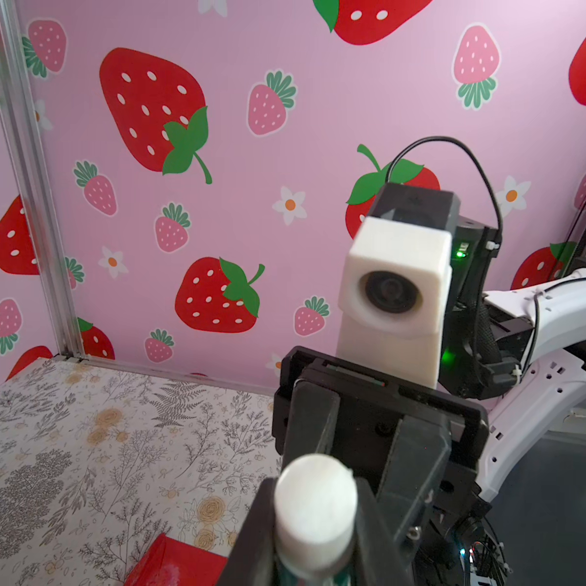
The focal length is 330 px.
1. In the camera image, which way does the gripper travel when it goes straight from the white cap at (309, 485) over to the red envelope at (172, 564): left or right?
left
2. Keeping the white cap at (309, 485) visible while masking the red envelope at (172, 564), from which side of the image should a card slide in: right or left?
left
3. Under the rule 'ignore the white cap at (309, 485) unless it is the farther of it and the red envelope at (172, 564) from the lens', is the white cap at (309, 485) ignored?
yes
